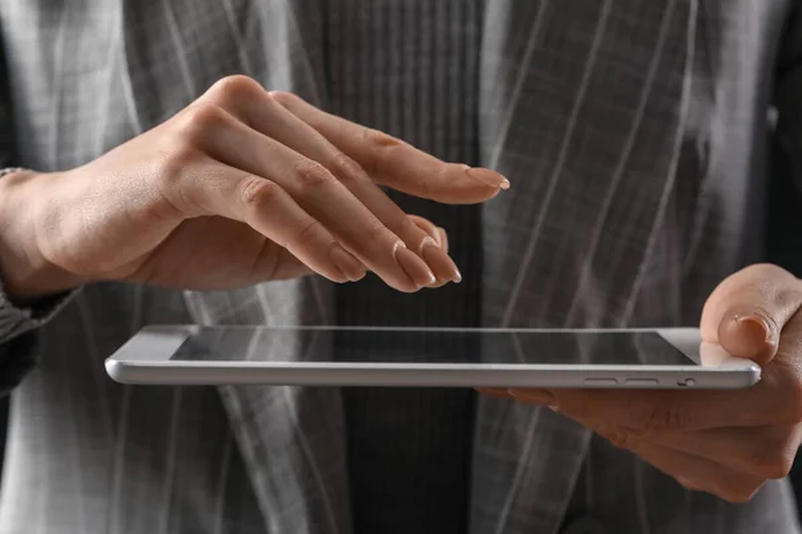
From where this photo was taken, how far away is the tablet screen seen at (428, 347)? Roughly 40.5 cm from the viewpoint.
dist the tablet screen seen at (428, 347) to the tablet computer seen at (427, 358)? I get 1.8 cm.
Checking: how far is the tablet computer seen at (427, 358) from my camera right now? Around 38.7 cm.
